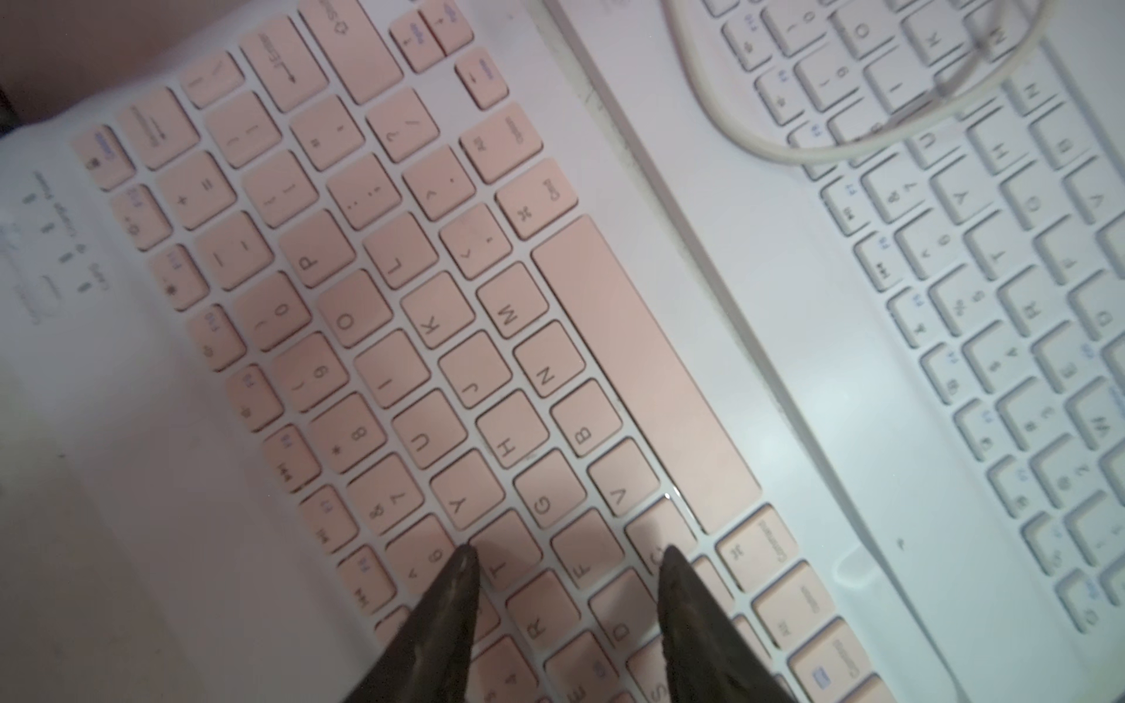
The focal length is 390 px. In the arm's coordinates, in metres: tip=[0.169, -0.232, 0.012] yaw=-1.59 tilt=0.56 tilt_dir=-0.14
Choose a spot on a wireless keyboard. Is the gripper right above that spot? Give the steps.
Wireless keyboard: at (426, 305)
Where the gripper would land: (565, 567)
Offset right in the image ≈ -0.035 m
Offset up in the image ≈ 0.059 m
Image right, in the arm's axes = (cos(yaw), sin(yaw)) = (cos(-1.59), sin(-1.59)) = (-0.019, -1.000)
Image up, in the arm's axes = (-sin(yaw), cos(yaw)) = (1.000, -0.019)
Move = offset right × image right + offset up × image up = -0.035 × (-0.019, -1.000) + 0.059 × (1.000, -0.019) = (0.060, 0.034) m
New position = tip + move = (0.169, -0.232) + (0.060, 0.034) = (0.229, -0.198) m
Distance to move = √(0.060² + 0.034²) = 0.069 m
Lined up (within 0.02 m)? 0.069 ≥ 0.02, so no
